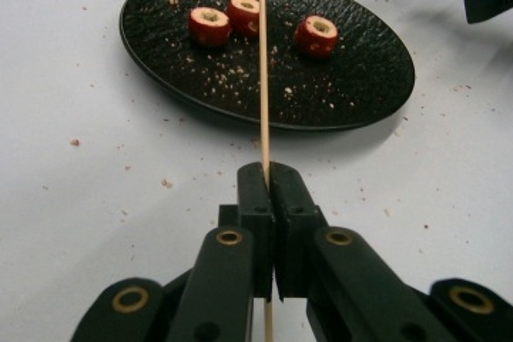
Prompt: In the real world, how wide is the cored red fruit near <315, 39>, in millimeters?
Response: 28 millimeters, roughly.

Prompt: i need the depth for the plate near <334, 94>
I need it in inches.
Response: It's roughly 7.8 inches from the lens.

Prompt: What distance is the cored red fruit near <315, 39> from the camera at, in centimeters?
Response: I'd estimate 21.5 centimeters.

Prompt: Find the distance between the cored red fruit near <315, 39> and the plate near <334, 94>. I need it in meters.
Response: I get 0.047 meters.

